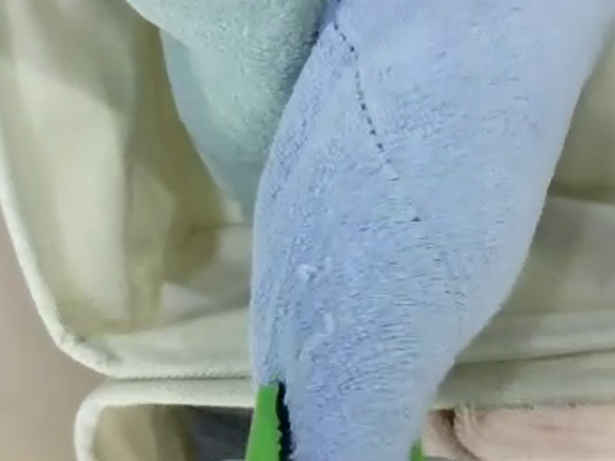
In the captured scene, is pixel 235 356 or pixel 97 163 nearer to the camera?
pixel 235 356

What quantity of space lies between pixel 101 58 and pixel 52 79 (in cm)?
2.6

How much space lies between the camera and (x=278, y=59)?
0.590ft

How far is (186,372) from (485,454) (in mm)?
97

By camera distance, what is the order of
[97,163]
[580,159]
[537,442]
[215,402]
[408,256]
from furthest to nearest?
[580,159] > [97,163] > [215,402] > [537,442] > [408,256]

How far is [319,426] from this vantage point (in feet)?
0.37

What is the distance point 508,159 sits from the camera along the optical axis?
0.12m

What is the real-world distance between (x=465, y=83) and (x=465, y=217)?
0.03 m

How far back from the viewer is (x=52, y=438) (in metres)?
0.42

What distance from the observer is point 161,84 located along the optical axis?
0.28 meters

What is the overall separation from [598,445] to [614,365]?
0.088ft

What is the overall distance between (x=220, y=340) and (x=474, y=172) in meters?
0.12

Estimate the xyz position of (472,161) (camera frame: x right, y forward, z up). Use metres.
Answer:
(0.032, 0.122, 0.013)

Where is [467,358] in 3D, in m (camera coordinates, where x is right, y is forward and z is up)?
(0.047, 0.185, -0.038)

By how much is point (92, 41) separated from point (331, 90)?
0.433 ft

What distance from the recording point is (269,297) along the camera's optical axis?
0.438ft

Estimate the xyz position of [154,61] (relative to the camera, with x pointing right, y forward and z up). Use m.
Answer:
(-0.066, 0.269, 0.073)

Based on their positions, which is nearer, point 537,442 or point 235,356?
point 537,442

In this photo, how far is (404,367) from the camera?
0.373 feet

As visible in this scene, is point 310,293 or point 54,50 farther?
point 54,50

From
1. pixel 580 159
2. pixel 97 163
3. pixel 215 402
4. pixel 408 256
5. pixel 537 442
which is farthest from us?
pixel 580 159

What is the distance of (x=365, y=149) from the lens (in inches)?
4.96

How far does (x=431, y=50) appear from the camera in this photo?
12.8 cm
